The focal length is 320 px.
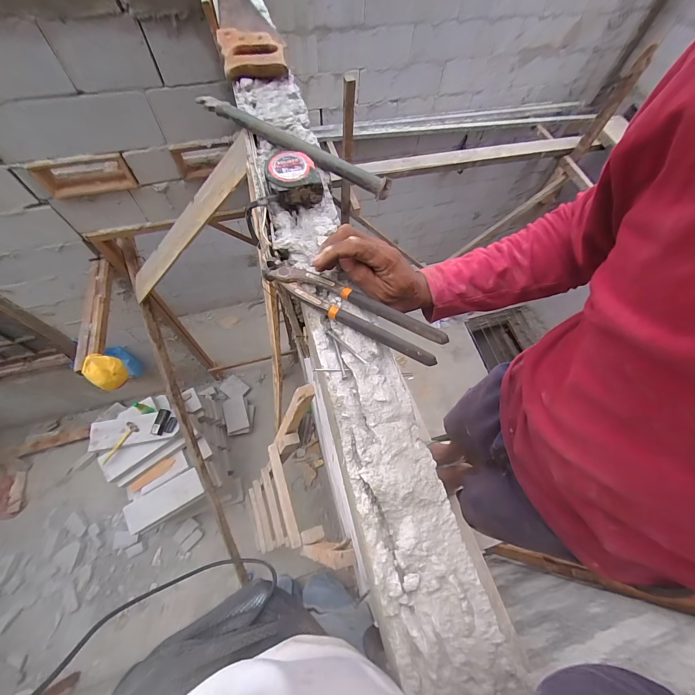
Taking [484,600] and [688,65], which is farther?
[484,600]

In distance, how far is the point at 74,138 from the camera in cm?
123.9

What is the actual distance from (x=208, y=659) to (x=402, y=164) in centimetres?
240.2

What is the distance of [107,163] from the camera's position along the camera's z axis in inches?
53.03

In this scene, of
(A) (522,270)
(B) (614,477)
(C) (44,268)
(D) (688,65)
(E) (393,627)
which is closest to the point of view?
(D) (688,65)

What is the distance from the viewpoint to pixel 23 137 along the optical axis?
117.8cm

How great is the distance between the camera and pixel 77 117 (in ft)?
3.903

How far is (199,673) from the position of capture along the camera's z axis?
30.1cm

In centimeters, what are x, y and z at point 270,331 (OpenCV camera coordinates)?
(-32.5, -7.0, 135.3)

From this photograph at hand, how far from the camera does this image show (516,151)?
7.474 ft

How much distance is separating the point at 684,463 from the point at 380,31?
263.3 centimetres

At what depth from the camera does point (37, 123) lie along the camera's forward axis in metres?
1.160

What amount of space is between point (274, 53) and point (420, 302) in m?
0.529

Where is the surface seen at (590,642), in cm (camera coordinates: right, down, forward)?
(79.4, 96.5, 104.8)

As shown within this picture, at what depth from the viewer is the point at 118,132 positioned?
1.270m

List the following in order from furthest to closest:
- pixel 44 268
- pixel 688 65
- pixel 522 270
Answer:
1. pixel 44 268
2. pixel 522 270
3. pixel 688 65

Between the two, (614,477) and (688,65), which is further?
(614,477)

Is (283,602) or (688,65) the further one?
(283,602)

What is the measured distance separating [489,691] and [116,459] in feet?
8.652

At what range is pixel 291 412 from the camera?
39.44 inches

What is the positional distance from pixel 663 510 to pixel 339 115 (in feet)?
9.146

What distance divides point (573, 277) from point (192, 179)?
1667 millimetres

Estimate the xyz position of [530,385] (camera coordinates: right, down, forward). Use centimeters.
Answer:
(24.7, 5.2, 43.3)
